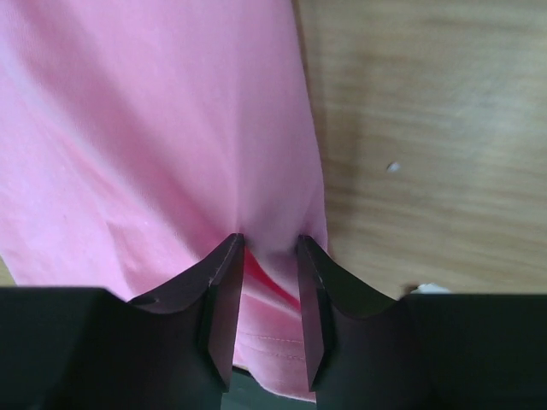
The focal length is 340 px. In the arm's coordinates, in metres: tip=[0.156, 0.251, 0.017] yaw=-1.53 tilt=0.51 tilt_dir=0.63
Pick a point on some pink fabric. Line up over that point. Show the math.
Pink fabric: pixel (171, 111)
Spot straight below the gripper: (268, 244)
Offset right in the picture ≈ -0.041 m
Offset up in the picture ≈ 0.056 m
Picture right, in the arm's axes = (cos(yaw), sin(yaw)) = (cos(-1.53), sin(-1.53)) = (0.041, -0.999)
Picture up, in the arm's axes = (-sin(yaw), cos(yaw)) = (0.999, 0.041)
Move = offset right · picture right + offset up · picture up = -0.041 · (0.041, -0.999) + 0.056 · (0.999, 0.041) = (0.054, 0.043) m
Goal = tip + move = (0.156, 0.251) + (0.054, 0.043) = (0.210, 0.294) m
Distance to move = √(0.054² + 0.043²) = 0.069 m
Lined up before the move (within 0.02 m)? 0.069 ≥ 0.02, so no
